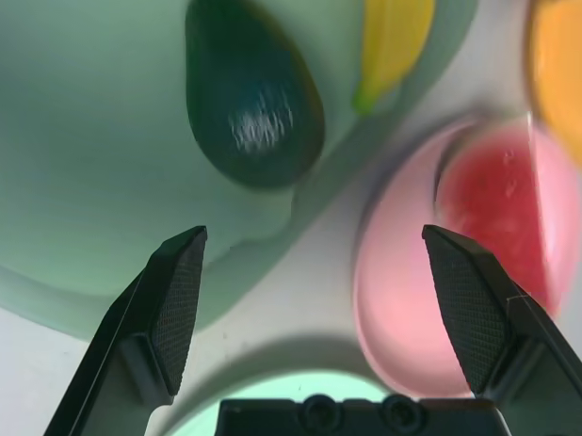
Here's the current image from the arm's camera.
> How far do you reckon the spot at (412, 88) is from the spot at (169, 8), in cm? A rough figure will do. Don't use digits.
fourteen centimetres
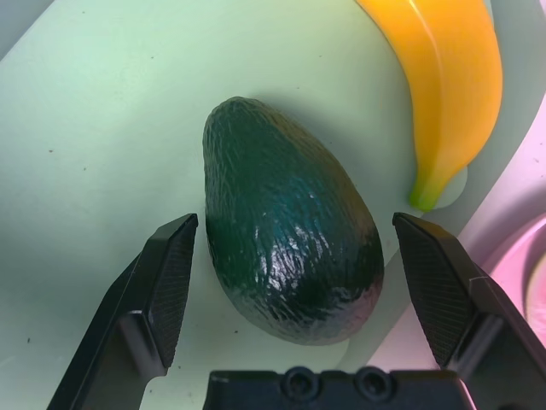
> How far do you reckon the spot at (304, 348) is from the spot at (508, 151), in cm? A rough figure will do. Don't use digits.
fourteen centimetres
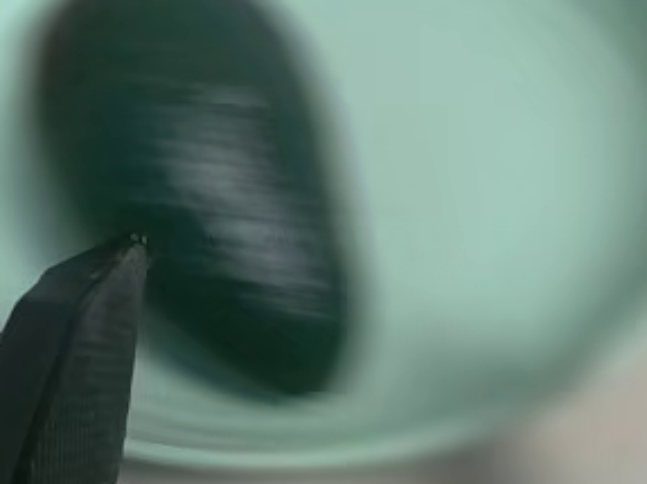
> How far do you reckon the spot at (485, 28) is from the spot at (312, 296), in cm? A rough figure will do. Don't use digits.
eleven centimetres
